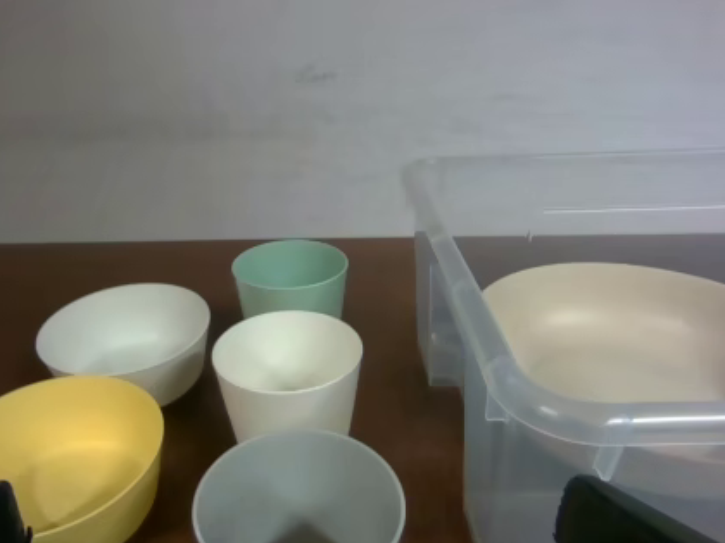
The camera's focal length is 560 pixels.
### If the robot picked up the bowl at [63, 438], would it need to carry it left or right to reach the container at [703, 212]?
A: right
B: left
A

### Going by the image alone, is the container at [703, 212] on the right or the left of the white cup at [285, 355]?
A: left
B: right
B

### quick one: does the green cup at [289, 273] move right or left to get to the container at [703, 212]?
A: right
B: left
A

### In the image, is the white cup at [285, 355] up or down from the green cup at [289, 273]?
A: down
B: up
A

